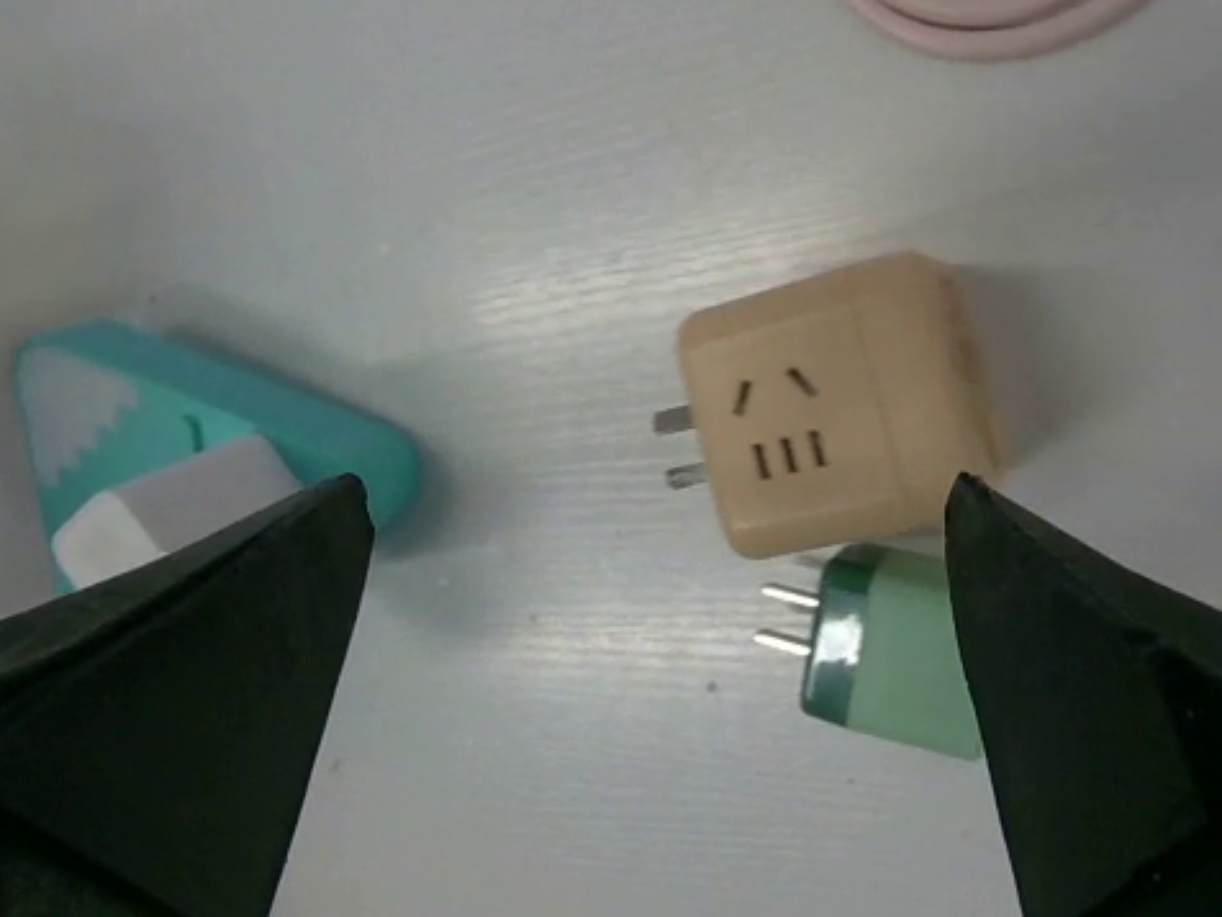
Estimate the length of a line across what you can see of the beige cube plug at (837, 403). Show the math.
Real size: about 5.5 cm
Edges: (802, 281), (875, 536)
Apparent size = sqrt((875 - 802)^2 + (536 - 281)^2) = 265 px
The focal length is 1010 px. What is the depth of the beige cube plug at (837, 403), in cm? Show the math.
Depth = focal length * real size / apparent size = 1010 * 5.5 / 265 = 21.0 cm
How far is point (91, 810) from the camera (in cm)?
8.3
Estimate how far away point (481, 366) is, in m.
0.31
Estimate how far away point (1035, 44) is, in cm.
24.0
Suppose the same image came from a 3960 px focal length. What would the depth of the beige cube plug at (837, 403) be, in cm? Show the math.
Depth = focal length * real size / apparent size = 3960 * 5.5 / 265 = 82.2 cm
